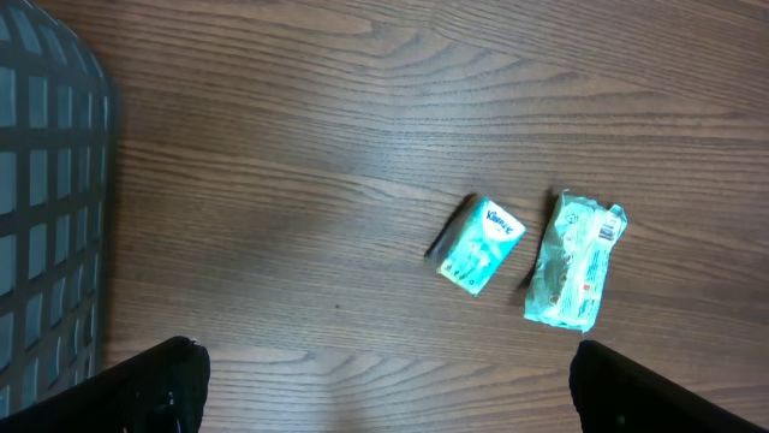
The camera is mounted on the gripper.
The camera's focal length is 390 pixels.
Work out how far left or right the teal packet @ x=585, y=227 is from the claw. Tell me briefly.
Answer:
Just about 17.6 cm right.
Looking at this photo, what's the depth of the teal packet @ x=585, y=227? Tell me briefly.
Answer:
Looks like 34.3 cm.
